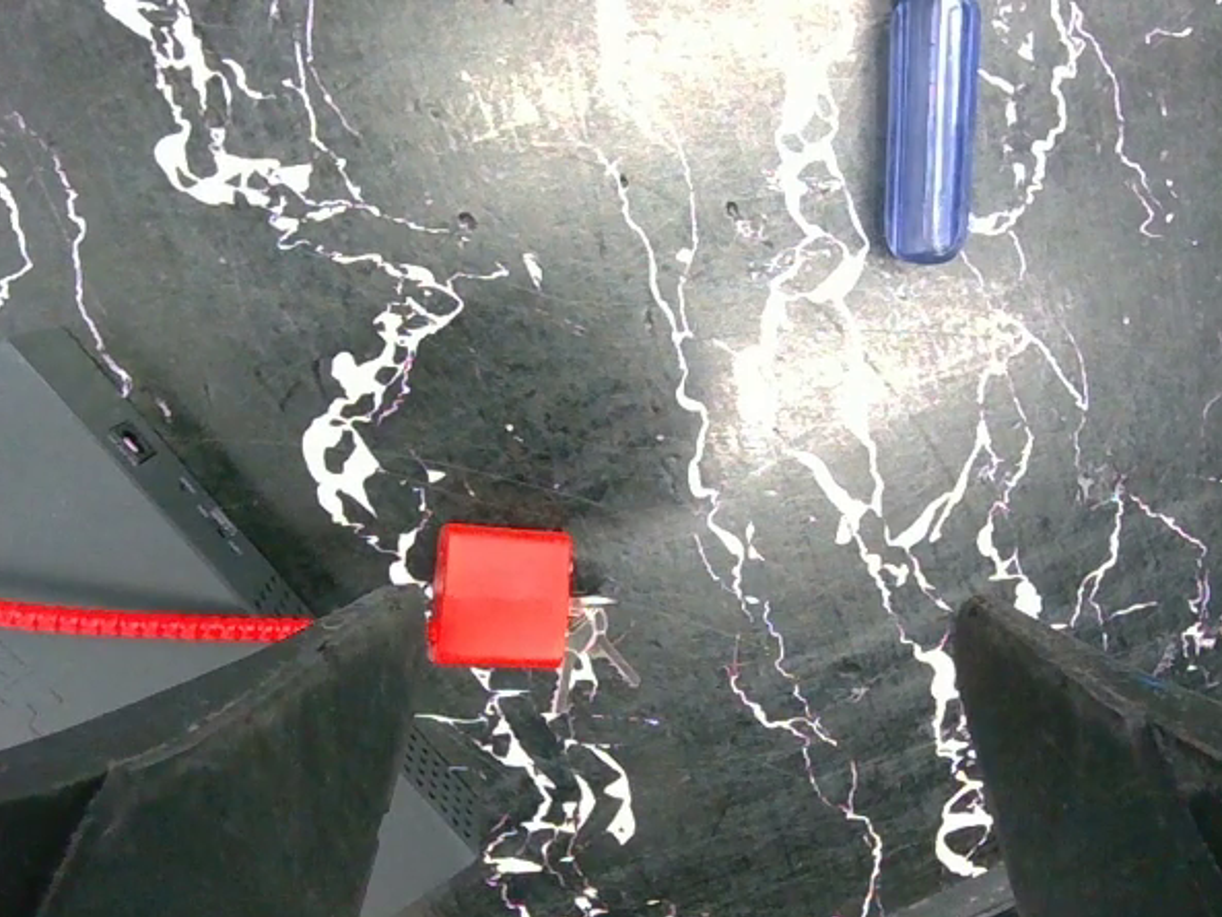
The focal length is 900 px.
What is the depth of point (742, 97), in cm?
21.3
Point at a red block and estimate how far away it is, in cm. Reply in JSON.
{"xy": [499, 594], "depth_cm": 21.0}
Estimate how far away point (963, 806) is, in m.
0.288
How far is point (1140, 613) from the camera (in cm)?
28.1
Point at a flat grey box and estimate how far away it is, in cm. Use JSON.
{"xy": [29, 536], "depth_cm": 18.5}
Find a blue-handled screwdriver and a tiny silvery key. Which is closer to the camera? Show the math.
Blue-handled screwdriver: pixel (930, 128), depth ≈ 21.1 cm
Tiny silvery key: pixel (596, 643), depth ≈ 24.5 cm
Depths: 21.1 < 24.5
Closer: blue-handled screwdriver
